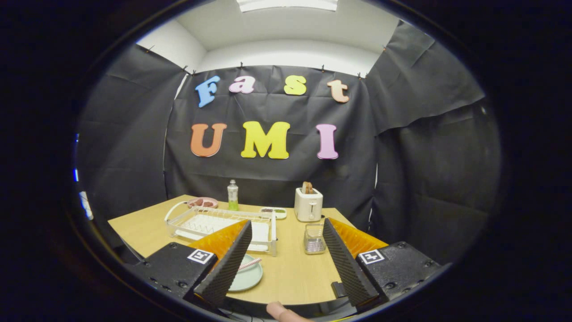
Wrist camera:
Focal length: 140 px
Prompt: From the camera, how far is the green bottle at (232, 195) in cm? Just the number.
Response: 74

Prompt: Which is nearer to us in this shot, the pink-handled spoon at (250, 264) or the white toaster at (308, 203)?
Response: pink-handled spoon

Prompt: Now determine: the spot at (296, 79) or the white dish rack at (223, 223), which is farther from the camera?
Response: spot at (296, 79)

Prompt: Let me know the depth of the pink dish at (203, 203). I need it in cm. Just the number.
Response: 76

Prompt: which one closer to camera, the spot at (380, 246) or the spot at (337, 137)?
Response: spot at (380, 246)

Prompt: How far apart, point to point, are the pink-handled spoon at (250, 264) and the pink dish at (203, 203) in cm? Just the number.
Response: 65

Prompt: Need depth of the spot at (298, 125) from the camera. I need it in cm. Just the number.
Response: 103

